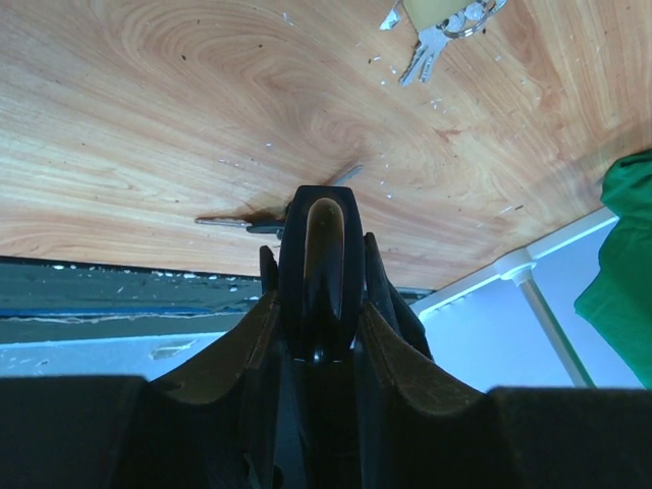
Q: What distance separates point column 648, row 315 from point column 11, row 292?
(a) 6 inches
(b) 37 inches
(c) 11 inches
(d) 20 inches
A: d
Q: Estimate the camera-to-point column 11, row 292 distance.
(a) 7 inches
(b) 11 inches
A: b
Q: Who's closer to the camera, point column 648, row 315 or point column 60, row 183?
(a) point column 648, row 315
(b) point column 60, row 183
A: b
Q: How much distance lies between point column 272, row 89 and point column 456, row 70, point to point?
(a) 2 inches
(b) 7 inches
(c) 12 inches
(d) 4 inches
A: d
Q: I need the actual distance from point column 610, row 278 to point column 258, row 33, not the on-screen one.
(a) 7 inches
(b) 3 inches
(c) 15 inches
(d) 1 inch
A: c
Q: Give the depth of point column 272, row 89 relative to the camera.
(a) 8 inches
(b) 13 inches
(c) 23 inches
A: a
